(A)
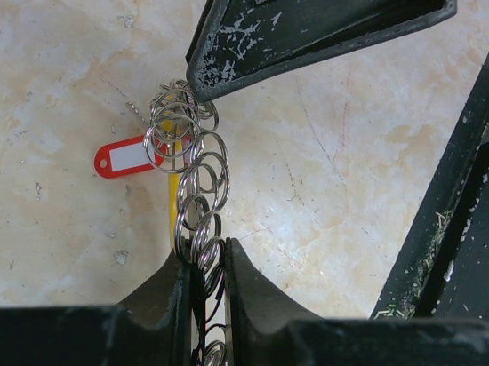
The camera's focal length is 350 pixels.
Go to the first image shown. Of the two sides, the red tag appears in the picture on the left.
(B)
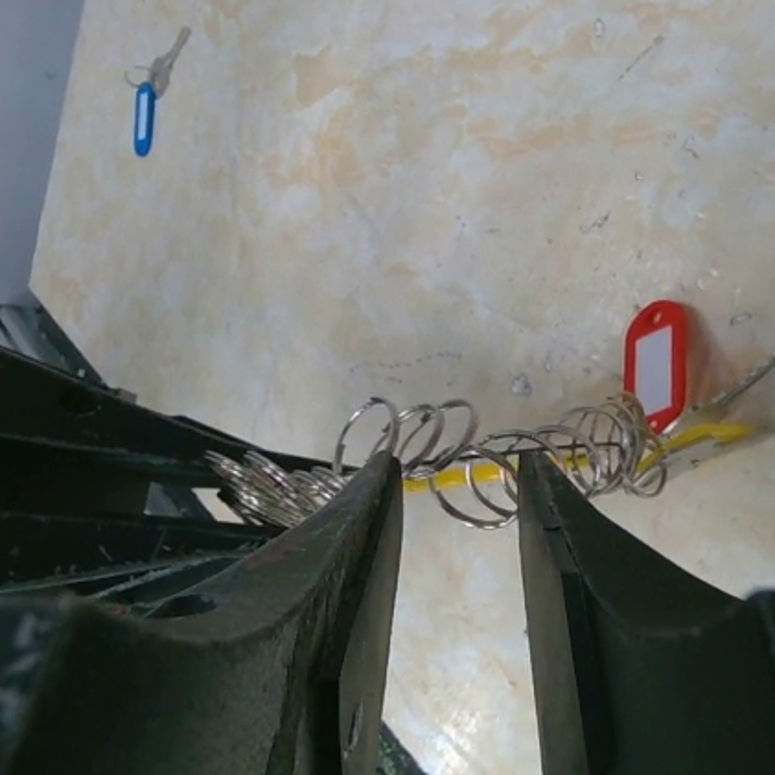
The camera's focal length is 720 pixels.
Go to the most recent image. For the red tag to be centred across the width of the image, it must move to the left.
